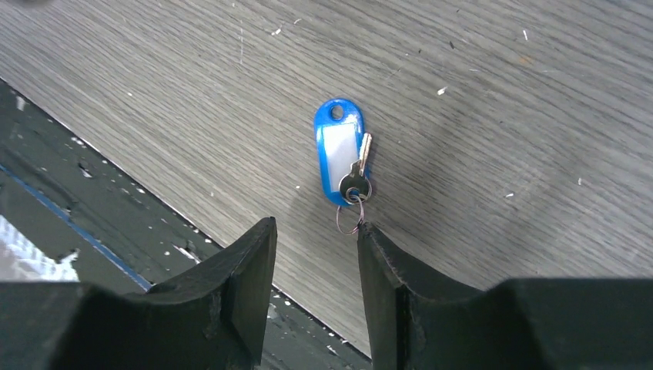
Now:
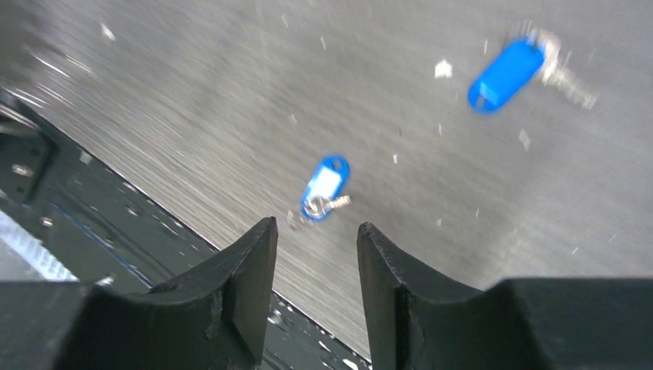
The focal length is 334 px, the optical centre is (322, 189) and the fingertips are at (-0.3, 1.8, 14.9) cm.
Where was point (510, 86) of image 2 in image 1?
out of view
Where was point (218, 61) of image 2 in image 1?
out of view
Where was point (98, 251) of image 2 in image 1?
[57, 223]
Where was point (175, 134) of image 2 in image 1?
[122, 69]
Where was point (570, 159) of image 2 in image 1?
out of view
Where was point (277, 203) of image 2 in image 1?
[263, 164]
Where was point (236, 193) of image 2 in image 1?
[207, 149]
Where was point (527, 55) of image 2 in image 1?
out of view
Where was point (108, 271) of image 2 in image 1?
[72, 247]
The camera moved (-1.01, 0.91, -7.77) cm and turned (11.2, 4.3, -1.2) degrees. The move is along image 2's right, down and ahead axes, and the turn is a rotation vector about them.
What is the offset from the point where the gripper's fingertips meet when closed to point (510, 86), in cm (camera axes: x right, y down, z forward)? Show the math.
Same point in image 1: out of view, so can't triangulate
Depth ≈ 19.5 cm
Right of the camera = (x − centre x) × depth ÷ focal length = (510 − 322) × 19.5 ÷ 334 = 11.0 cm
Down from the camera = (y − centre y) × depth ÷ focal length = (86 − 189) × 19.5 ÷ 334 = -6.0 cm
From the fingertips = (right, down, depth) − fingertips = (11.0, -6.0, 19.5) − (-0.3, 1.8, 14.9) = (11.3, -7.8, 4.6) cm
Between the fingers? no
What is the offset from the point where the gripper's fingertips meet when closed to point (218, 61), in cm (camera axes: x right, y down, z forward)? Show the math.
Same point in image 1: out of view, so can't triangulate
Depth ≈ 25.7 cm
Right of the camera = (x − centre x) × depth ÷ focal length = (218 − 322) × 25.7 ÷ 334 = -8.0 cm
Down from the camera = (y − centre y) × depth ÷ focal length = (61 − 189) × 25.7 ÷ 334 = -9.8 cm
From the fingertips = (right, down, depth) − fingertips = (-8.0, -9.8, 25.7) − (-0.3, 1.8, 14.9) = (-7.7, -11.6, 10.8) cm
Between the fingers? no
